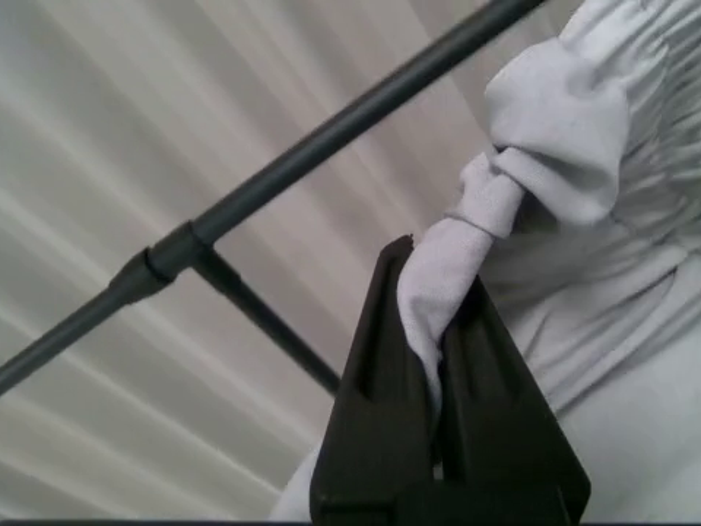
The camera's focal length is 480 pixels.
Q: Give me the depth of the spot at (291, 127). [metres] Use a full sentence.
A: From the viewpoint of this photo, the spot at (291, 127) is 0.964 metres away.
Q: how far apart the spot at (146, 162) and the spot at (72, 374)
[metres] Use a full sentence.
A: The distance from the spot at (146, 162) to the spot at (72, 374) is 0.574 metres.
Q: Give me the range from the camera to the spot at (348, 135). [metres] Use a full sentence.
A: From the viewpoint of this photo, the spot at (348, 135) is 0.364 metres away.
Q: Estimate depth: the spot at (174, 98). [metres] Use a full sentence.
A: From where the picture was taken, the spot at (174, 98) is about 0.904 metres away.
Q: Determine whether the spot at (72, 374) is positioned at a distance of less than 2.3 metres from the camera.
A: yes
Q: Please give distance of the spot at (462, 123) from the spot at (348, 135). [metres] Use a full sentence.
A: The segment joining the spot at (462, 123) and the spot at (348, 135) has a length of 0.711 metres.
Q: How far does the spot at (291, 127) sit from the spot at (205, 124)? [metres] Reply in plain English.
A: Straight-line distance, the spot at (205, 124) to the spot at (291, 127): 0.165 metres.
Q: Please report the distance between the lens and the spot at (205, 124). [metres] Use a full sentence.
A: The range from the camera to the spot at (205, 124) is 0.933 metres.
